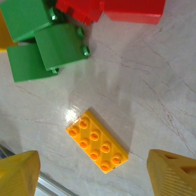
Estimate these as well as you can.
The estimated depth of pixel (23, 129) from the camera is 7.6 inches.
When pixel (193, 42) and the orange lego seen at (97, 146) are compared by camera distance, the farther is the orange lego seen at (97, 146).
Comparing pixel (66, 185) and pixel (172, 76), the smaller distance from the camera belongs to pixel (172, 76).
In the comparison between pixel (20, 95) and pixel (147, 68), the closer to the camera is pixel (147, 68).
